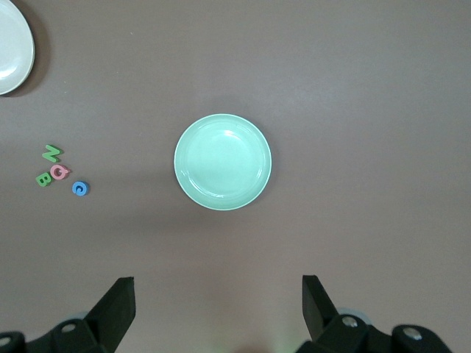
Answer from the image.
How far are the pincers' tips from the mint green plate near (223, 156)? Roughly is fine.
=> About 45 cm.
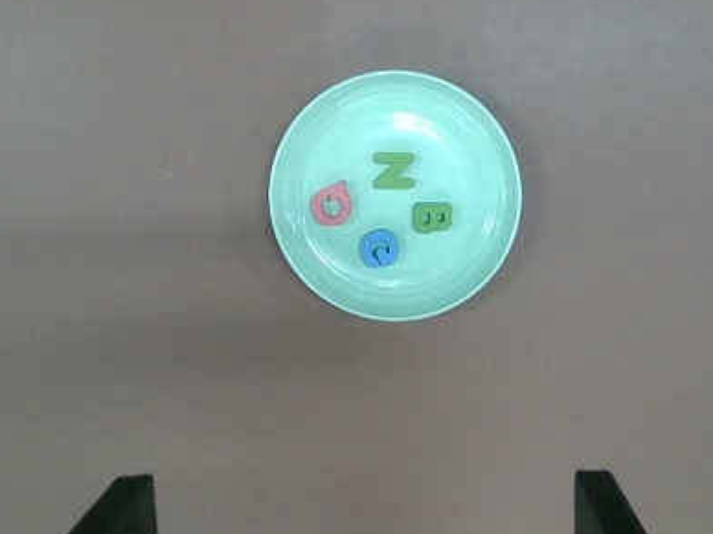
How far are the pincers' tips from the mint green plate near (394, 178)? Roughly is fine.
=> About 43 cm.
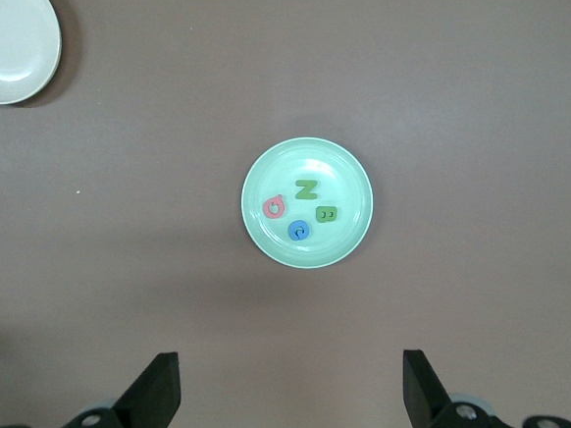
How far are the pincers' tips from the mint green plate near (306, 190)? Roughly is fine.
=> About 44 cm.
